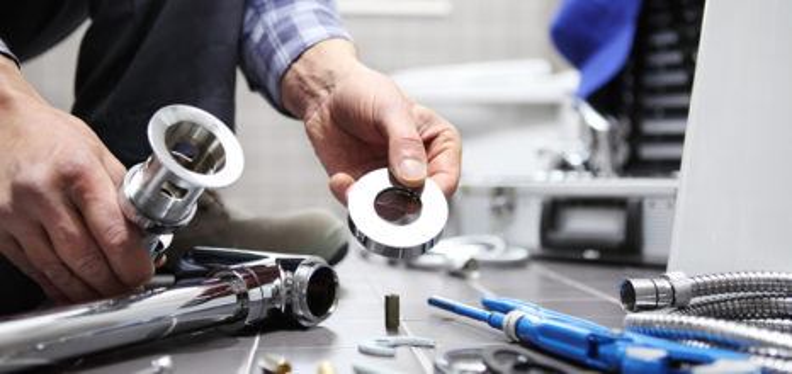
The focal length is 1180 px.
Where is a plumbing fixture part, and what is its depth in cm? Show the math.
Position in the image: (177, 172)
Endpoints: (145, 245), (213, 116)
Apparent span = √((213 − 145)² + (245 − 116)²) = 146 px
Physical span ≈ 9.0 cm
Depth = focal length × physical span / apparent span = 1180 × 9.0 / 146 = 72.7 cm
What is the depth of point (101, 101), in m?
1.039
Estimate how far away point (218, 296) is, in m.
0.765
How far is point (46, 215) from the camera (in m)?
0.722
